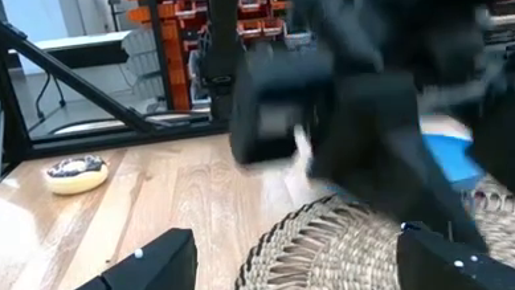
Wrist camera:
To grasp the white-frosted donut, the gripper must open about 8.1 centimeters.
